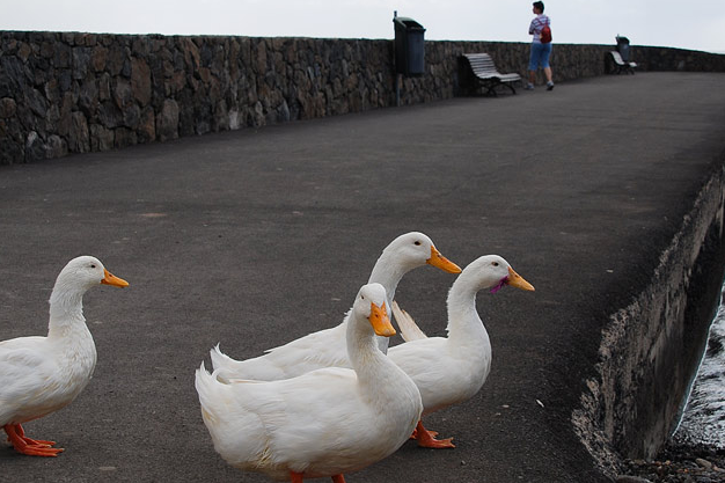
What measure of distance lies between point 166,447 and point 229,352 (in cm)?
89

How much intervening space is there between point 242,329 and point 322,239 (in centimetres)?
204

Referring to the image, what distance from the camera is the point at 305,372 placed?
329cm

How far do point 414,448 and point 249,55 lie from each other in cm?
1125

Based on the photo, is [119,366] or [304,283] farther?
[304,283]

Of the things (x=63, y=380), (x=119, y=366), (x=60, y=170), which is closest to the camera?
(x=63, y=380)

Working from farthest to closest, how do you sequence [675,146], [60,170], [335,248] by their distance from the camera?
[675,146] → [60,170] → [335,248]

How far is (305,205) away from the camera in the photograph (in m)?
7.73

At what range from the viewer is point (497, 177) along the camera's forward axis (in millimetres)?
9255

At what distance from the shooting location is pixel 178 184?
8.70 m

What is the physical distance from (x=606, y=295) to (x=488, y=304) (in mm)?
608

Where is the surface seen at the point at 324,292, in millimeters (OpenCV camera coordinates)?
(-182, 247, 5146)

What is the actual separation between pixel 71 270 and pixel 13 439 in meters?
0.54

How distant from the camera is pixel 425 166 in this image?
1000 centimetres

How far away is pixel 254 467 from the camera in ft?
9.22

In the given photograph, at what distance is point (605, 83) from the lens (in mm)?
29088

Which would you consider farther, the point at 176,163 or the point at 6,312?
the point at 176,163

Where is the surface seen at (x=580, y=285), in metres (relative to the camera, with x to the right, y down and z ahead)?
(1.10, 0.22, 5.27)

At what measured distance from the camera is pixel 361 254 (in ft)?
19.8

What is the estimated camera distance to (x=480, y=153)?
36.5 ft

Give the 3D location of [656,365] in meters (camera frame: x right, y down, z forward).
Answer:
(1.60, 0.67, 5.67)

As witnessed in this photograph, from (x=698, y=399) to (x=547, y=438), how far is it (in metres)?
4.27
